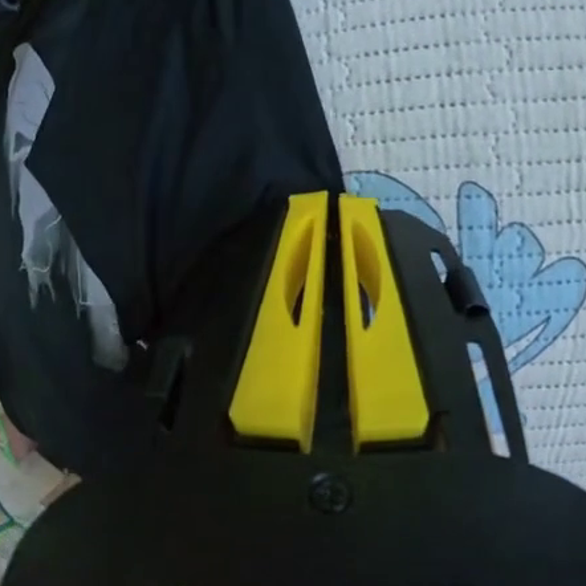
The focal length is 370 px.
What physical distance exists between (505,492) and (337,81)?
158 millimetres

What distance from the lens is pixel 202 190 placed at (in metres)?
0.189

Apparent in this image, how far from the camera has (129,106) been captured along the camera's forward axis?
197mm

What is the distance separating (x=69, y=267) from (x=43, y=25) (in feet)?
0.669

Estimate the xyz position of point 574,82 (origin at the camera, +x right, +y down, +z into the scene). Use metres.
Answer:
(0.111, -0.078, 0.103)

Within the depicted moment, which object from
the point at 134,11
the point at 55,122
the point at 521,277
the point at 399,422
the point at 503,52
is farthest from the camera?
the point at 55,122

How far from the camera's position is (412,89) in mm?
132

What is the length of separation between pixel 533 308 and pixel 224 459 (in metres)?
0.144

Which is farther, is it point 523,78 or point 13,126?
point 13,126

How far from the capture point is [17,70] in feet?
0.838

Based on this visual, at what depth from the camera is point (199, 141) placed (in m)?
0.182

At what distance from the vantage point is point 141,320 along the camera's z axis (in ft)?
0.796

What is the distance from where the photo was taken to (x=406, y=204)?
0.497 ft

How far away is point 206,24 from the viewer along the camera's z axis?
15.9 cm

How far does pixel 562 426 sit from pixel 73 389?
0.387m

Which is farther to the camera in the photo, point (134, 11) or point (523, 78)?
point (134, 11)

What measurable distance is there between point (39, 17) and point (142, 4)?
0.483ft

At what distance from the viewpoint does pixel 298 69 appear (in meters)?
0.148

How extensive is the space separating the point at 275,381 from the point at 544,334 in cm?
13.5

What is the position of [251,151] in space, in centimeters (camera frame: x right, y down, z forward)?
(-2.1, -6.7, 17.0)

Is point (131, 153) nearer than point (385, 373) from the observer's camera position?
No

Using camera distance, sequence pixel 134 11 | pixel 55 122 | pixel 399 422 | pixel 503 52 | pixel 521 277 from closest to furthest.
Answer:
pixel 399 422
pixel 503 52
pixel 521 277
pixel 134 11
pixel 55 122

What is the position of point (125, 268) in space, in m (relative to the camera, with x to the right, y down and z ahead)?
(-0.110, -0.012, 0.234)
